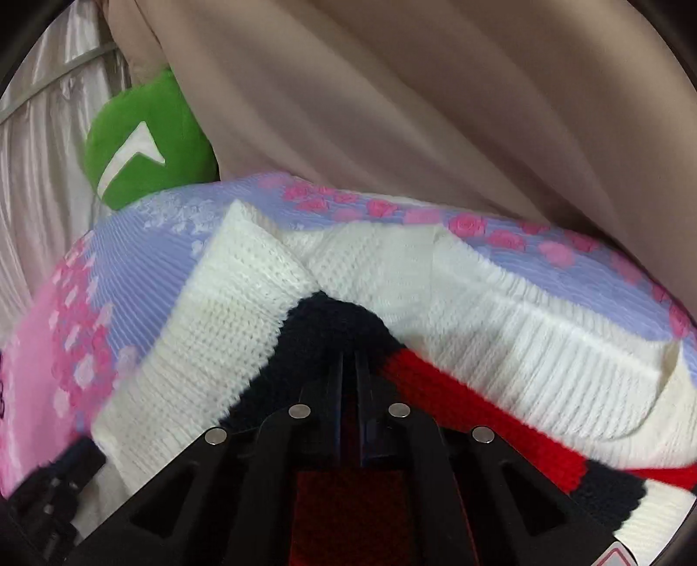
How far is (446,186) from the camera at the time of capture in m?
0.216

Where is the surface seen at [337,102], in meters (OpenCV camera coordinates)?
(-0.010, -0.160, 0.189)

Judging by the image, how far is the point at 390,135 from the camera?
198 millimetres

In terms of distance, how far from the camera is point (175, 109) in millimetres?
318

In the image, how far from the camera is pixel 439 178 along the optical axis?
21.2cm

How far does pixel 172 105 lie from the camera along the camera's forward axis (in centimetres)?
31.1

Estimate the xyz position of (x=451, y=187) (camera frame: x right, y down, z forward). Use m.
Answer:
(0.089, -0.091, 0.214)

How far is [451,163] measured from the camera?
0.636ft

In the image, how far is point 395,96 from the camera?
16.5 cm

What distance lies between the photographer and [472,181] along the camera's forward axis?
19.8 centimetres

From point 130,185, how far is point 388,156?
0.428 meters

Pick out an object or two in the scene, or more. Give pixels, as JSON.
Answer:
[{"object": "sweater", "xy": [392, 279]}]

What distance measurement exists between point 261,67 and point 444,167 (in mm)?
197
